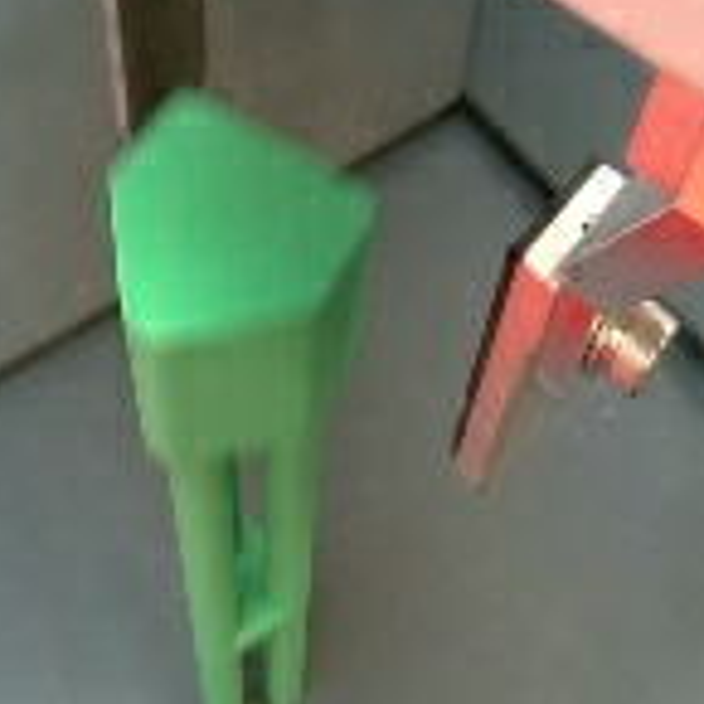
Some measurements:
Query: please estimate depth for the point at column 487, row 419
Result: It's about 138 millimeters away.
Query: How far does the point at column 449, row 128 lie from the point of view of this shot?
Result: It's about 373 millimeters away.
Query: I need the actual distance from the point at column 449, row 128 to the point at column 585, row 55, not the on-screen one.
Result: That's roughly 65 millimeters.
